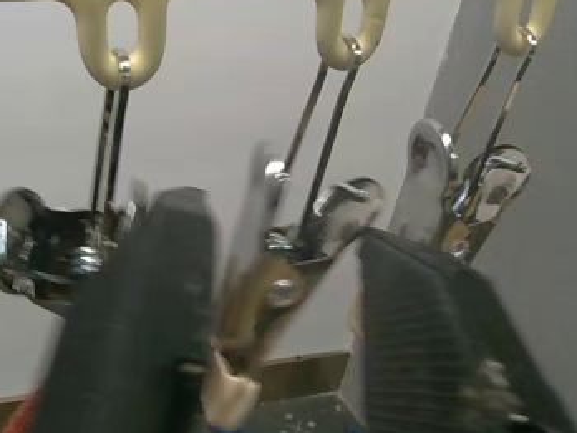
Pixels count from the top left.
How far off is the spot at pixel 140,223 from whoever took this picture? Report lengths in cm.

about 9.1 cm

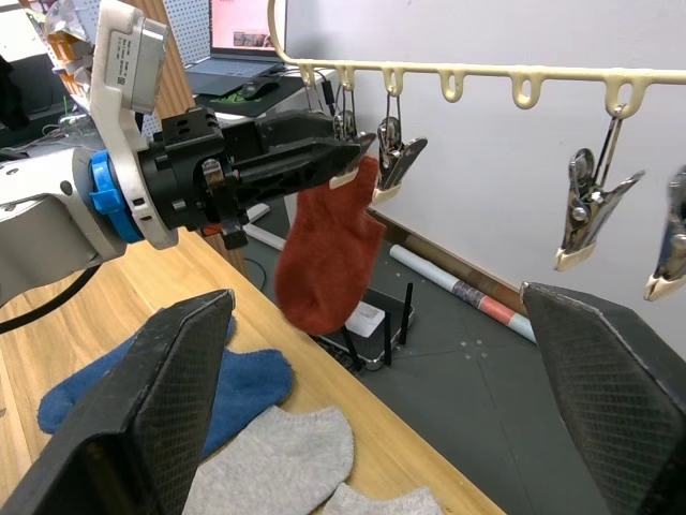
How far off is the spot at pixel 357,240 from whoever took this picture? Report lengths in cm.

about 32.8 cm

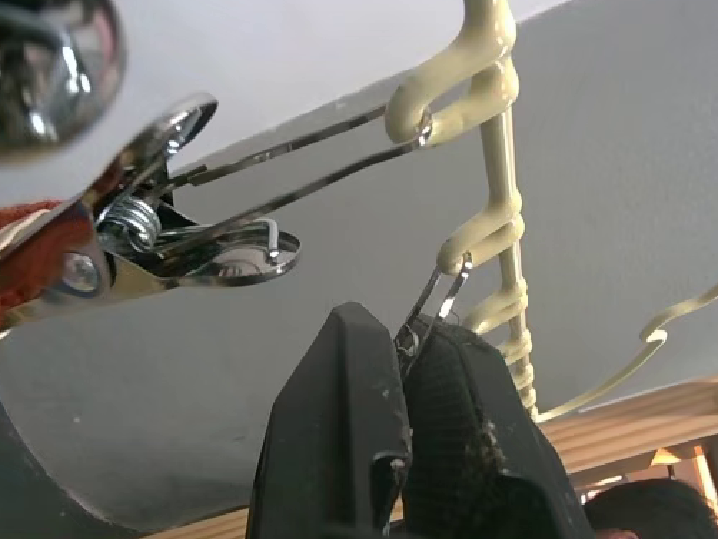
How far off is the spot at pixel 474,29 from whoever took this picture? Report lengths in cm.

about 9.2 cm

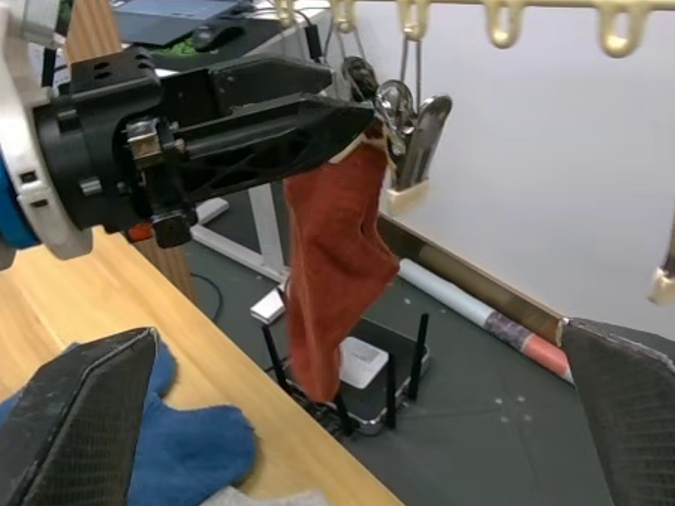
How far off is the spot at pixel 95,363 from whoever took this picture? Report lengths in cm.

about 7.9 cm

